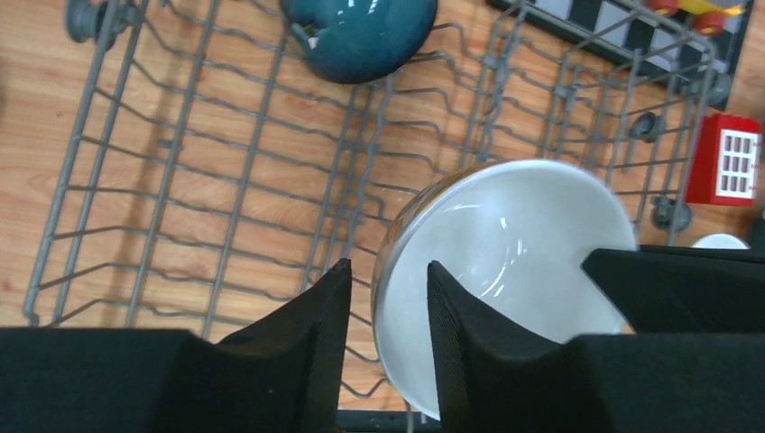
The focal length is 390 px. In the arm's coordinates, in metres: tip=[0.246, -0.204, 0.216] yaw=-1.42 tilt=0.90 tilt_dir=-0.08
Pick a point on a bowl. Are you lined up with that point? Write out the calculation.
Bowl: pixel (511, 221)
Where the gripper would land if lowered vertically: (387, 268)
Offset right in the picture: about 0.070 m
Offset up in the picture: about 0.019 m
Picture right, in the arm's axes = (cos(yaw), sin(yaw)) = (cos(-1.42), sin(-1.42)) = (0.150, -0.989)
Picture up, in the arm's axes = (-sin(yaw), cos(yaw)) = (0.989, 0.150)
Move = offset right * picture right + offset up * picture up = 0.070 * (0.150, -0.989) + 0.019 * (0.989, 0.150) = (0.029, -0.066) m
Goal = tip + move = (0.246, -0.204) + (0.029, -0.066) = (0.275, -0.270) m
Length of the move = sqrt(0.029^2 + (-0.066)^2) = 0.072 m
Lined up (within 0.02 m)? 0.072 >= 0.02, so no
